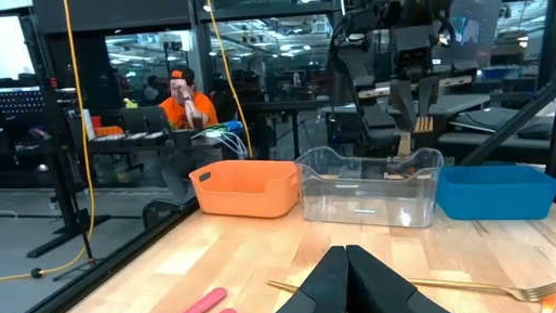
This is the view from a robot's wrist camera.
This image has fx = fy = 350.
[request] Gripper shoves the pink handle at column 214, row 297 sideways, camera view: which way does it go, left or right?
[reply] Left
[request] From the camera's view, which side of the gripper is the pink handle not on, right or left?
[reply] Right
